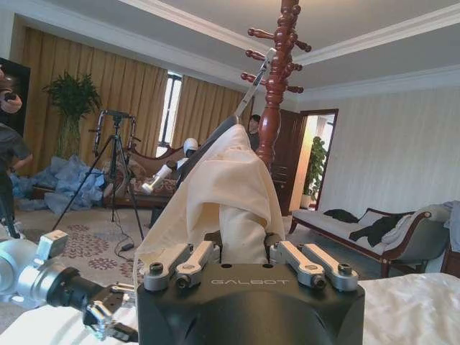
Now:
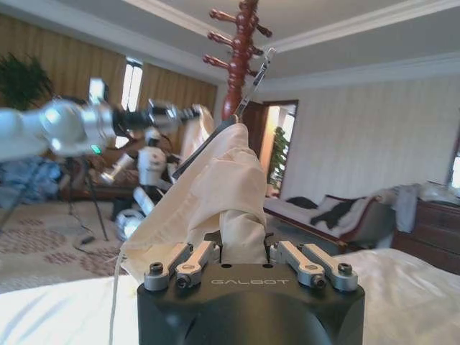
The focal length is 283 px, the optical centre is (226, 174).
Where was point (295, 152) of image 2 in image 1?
[333, 163]
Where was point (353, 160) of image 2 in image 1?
[398, 172]
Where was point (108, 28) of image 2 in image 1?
[150, 45]
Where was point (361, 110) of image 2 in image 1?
[407, 119]
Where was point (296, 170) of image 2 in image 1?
[335, 181]
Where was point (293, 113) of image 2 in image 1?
[332, 123]
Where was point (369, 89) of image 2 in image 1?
[416, 97]
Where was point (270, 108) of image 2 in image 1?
[308, 117]
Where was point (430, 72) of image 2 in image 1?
out of view
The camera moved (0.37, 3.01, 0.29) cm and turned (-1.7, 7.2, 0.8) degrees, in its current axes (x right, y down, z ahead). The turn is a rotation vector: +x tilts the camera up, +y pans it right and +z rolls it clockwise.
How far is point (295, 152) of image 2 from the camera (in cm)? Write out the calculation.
In image 1: (333, 163)
Lens distortion: small
Corrected for the turn = (333, 163) rotated by (1.7, -7.2, -0.8) degrees = (294, 154)
Parallax in y = 154 - 152 = 2 px, too small to triangulate
Depth by eye ≈ 492.7 cm
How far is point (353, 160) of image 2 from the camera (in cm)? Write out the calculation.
In image 1: (398, 172)
Lens distortion: small
Corrected for the turn = (398, 172) rotated by (1.7, -7.2, -0.8) degrees = (353, 162)
Parallax in y = 162 - 160 = 2 px, too small to triangulate
Depth by eye ≈ 397.5 cm
